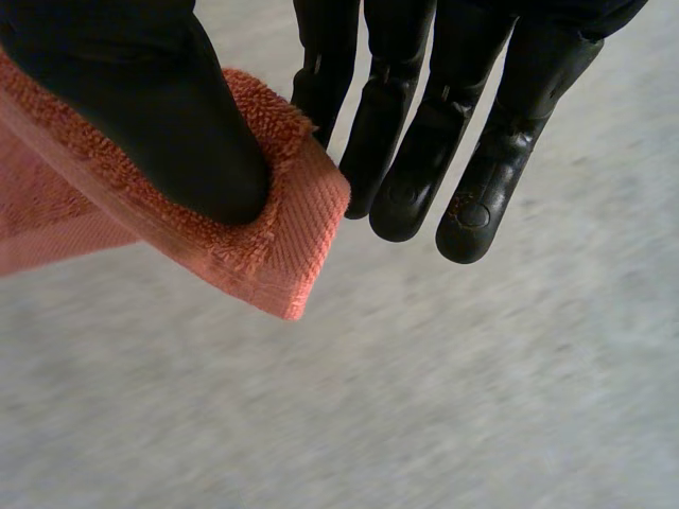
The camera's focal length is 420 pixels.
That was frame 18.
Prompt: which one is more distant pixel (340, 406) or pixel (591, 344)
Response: pixel (591, 344)

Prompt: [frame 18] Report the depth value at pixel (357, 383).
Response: roughly 58.3 cm

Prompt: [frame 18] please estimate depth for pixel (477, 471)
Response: roughly 64.5 cm

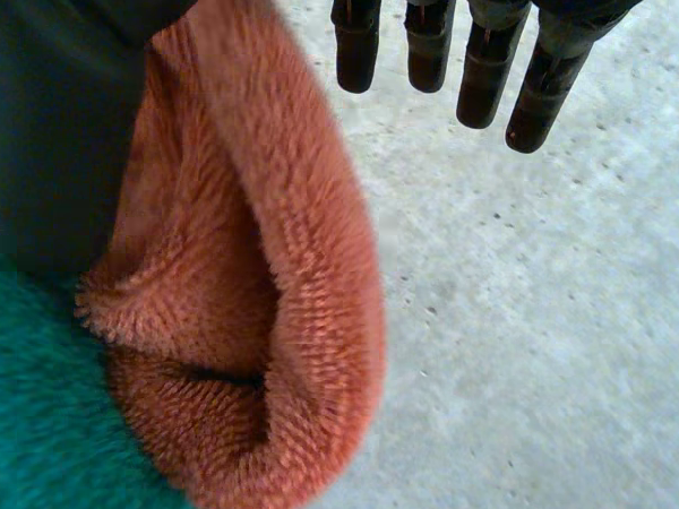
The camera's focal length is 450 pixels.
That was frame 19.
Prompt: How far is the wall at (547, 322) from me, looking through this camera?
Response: roughly 56.4 cm

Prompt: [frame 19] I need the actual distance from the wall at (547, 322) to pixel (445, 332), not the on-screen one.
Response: roughly 12.9 cm

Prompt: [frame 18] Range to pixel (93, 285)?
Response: roughly 48.2 cm

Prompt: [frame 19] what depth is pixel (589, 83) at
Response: roughly 54.7 cm

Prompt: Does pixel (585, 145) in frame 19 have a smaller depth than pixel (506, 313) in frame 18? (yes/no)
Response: yes

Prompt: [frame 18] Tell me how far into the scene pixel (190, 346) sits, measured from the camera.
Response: roughly 51.6 cm

